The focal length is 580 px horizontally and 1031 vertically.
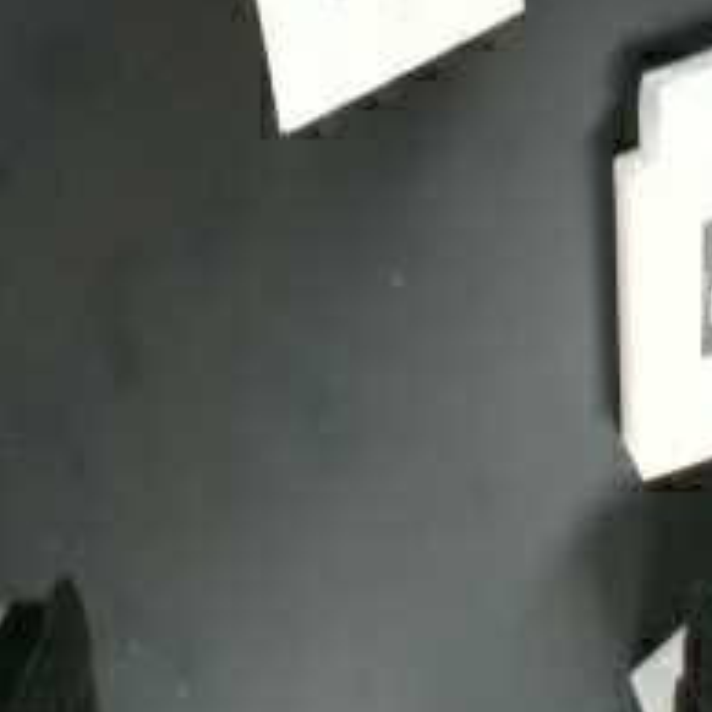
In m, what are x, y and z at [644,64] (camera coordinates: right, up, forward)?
(0.068, 0.039, 0.137)

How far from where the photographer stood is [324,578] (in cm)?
16.6

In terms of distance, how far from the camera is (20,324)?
14.9 cm

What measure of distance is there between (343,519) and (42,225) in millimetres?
88

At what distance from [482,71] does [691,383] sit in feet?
0.220

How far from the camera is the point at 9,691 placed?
2.56 inches

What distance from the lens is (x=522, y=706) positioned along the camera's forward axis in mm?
177

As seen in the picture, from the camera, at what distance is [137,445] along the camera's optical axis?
0.513 feet

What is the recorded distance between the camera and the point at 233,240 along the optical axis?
0.145 metres

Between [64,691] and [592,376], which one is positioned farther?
[592,376]

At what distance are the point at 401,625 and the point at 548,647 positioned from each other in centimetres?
4.4

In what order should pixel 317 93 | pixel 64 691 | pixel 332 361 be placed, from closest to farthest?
pixel 64 691 < pixel 317 93 < pixel 332 361

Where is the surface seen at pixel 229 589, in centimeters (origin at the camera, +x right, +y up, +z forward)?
(-3.6, -3.7, 16.6)

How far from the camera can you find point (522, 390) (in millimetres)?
155

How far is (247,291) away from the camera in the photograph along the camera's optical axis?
14.8 centimetres

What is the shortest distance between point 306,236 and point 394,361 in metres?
0.030

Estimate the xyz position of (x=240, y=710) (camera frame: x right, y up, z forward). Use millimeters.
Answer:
(-35, -60, 175)

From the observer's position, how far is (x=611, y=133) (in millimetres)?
140

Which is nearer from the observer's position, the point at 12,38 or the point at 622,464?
the point at 12,38

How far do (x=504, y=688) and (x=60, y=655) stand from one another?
0.443 feet

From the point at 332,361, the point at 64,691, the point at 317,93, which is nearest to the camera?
the point at 64,691

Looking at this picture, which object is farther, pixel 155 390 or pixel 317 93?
pixel 155 390

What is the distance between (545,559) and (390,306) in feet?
0.204
